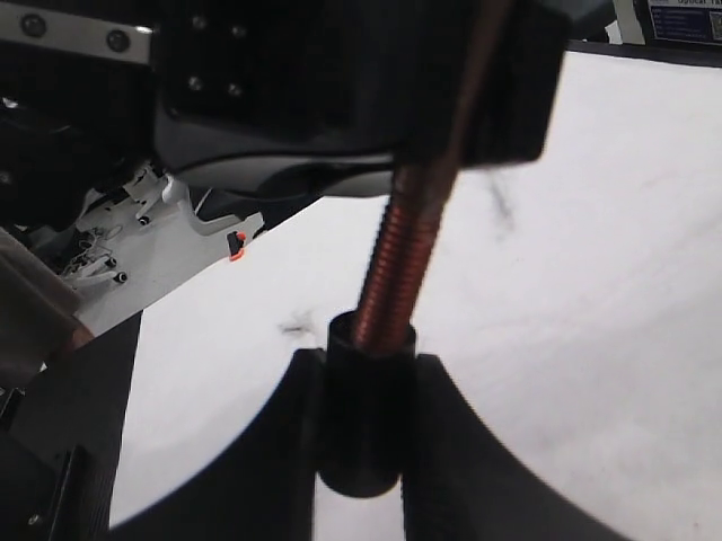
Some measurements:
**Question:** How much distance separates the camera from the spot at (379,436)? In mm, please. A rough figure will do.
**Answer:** ~100 millimeters

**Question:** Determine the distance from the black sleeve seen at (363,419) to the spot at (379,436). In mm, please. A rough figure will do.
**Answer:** ~5 millimeters

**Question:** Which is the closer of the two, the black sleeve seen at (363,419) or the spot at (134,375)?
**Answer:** the black sleeve seen at (363,419)

